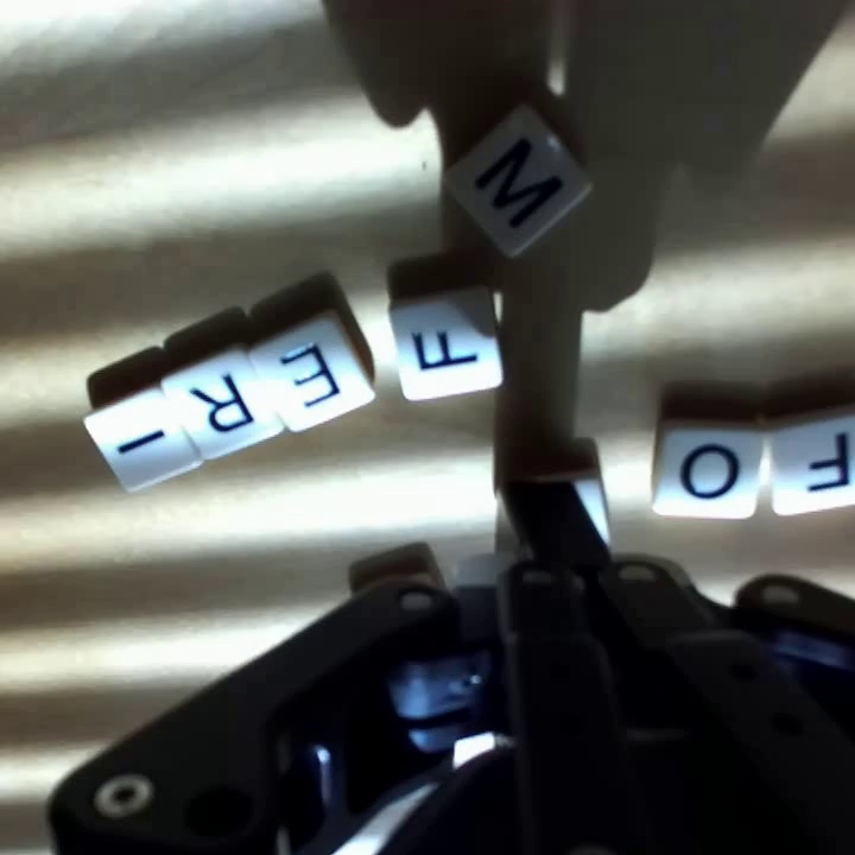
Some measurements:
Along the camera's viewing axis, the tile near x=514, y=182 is 14.5 cm out.
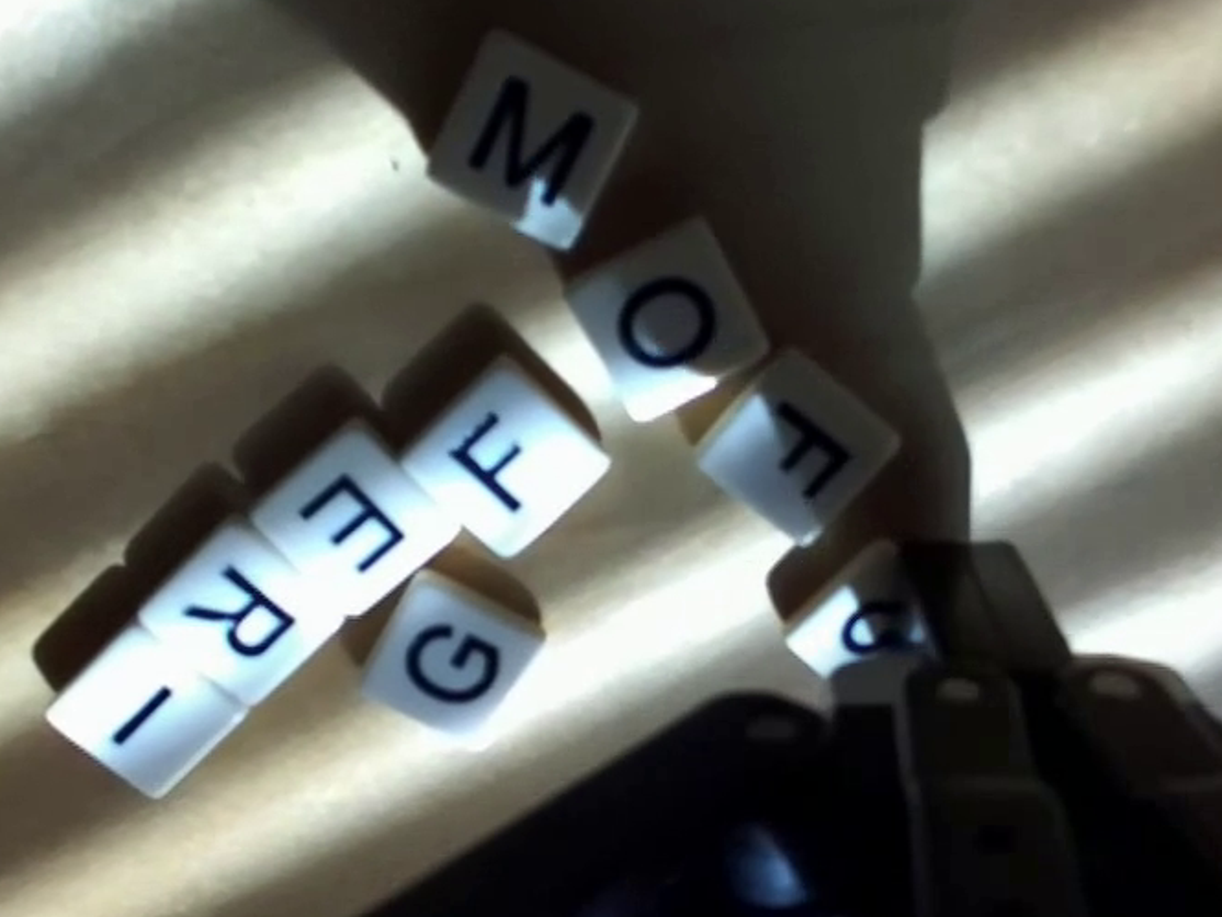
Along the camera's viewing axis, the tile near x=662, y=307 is 15.7 cm out.
